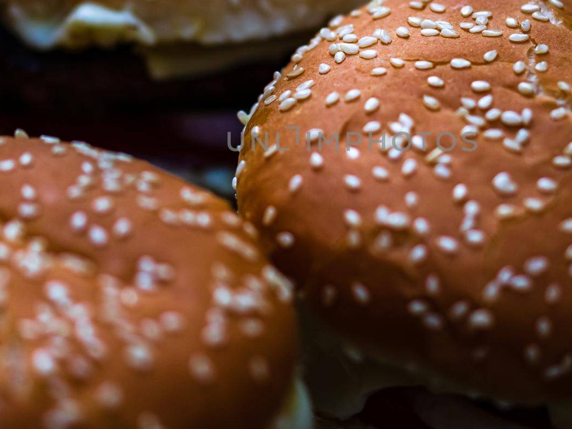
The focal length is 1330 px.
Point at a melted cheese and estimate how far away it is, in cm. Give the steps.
Position in the image: (144, 38)
Edges: (8, 20), (282, 59)
Size in pixels = √((282 − 8)² + (59 − 20)²) = 277 px
Real size ≈ 5.6 cm
Depth = focal length × real size / size in pixels = 1330 × 5.6 / 277 = 26.9 cm
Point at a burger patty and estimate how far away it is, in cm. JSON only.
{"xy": [69, 72], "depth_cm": 27.5}
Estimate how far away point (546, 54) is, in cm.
21.6
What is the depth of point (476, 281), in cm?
19.9
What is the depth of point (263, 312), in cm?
19.2
